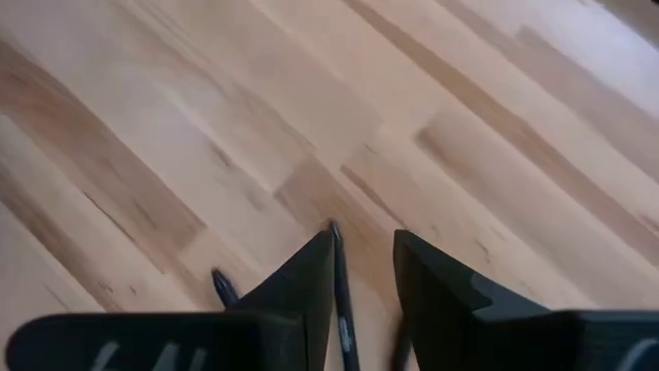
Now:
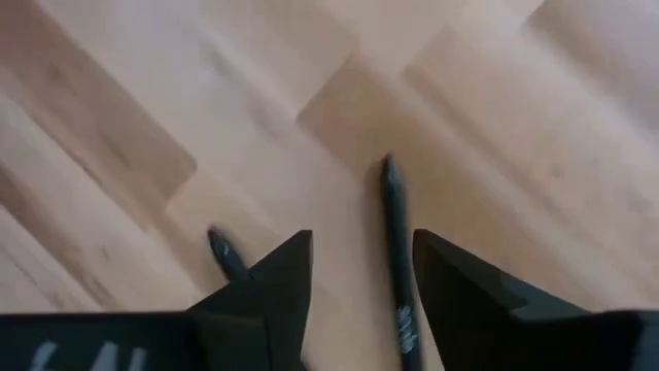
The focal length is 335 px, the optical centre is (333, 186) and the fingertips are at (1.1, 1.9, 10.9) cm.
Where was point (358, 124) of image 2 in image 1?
[313, 200]
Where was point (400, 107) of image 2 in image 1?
[340, 189]
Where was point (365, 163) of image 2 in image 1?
[316, 226]
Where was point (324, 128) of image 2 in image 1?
[291, 201]
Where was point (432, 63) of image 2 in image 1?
[359, 163]
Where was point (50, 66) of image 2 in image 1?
[103, 158]
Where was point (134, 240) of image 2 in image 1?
[154, 281]
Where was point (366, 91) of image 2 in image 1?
[318, 177]
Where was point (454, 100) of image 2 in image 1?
[373, 186]
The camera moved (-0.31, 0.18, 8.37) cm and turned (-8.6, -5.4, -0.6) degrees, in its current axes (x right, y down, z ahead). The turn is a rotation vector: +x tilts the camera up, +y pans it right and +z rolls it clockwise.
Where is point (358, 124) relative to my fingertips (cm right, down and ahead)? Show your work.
Match in image 1: (313, 200)
Lens distortion: small
With the camera's turn undone = (313, 200) rotated by (8.6, 5.4, 0.6) degrees = (345, 149)
Parallax in y = 149 - 124 = 25 px
Pixels from centre = 149 - 186 = -37 px
Depth = (focal length · move down - pixels from centre · move ahead) / parallax = (335 · 0.18 - (-37) · 8.37) / 25 = (60.3 - (-309.69)) / 25 = 369.99 / 25 = 14.8 cm
Right of the camera = (x - centre x) · depth / focal length = (358 - 333) · 14.8 / 335 = 1.1 cm
Down from the camera = (y - centre y) · depth / focal length = (124 - 186) · 14.8 / 335 = -2.7 cm
Offset = (right, down, depth) - fingertips = (1.1, -2.7, 14.8) - (1.1, 1.9, 10.9) = (0.0, -4.6, 3.9) cm
If I closed now, would that point be between the fingertips? no
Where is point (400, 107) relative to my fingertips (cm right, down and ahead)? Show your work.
Match in image 1: (340, 189)
Lens distortion: small
With the camera's turn undone = (340, 189) rotated by (8.6, 5.4, 0.6) degrees = (372, 138)
Parallax in y = 138 - 107 = 31 px
Pixels from centre = 138 - 186 = -48 px
Depth = (focal length · move down - pixels from centre · move ahead) / parallax = (335 · 0.18 - (-48) · 8.37) / 31 = (60.3 - (-401.76)) / 31 = 462.06 / 31 = 14.9 cm
Right of the camera = (x - centre x) · depth / focal length = (400 - 333) · 14.9 / 335 = 3.0 cm
Down from the camera = (y - centre y) · depth / focal length = (107 - 186) · 14.9 / 335 = -3.5 cm
Offset = (right, down, depth) - fingertips = (3.0, -3.5, 14.9) - (1.1, 1.9, 10.9) = (1.9, -5.4, 4.0) cm
If I closed now, would that point be between the fingertips? no
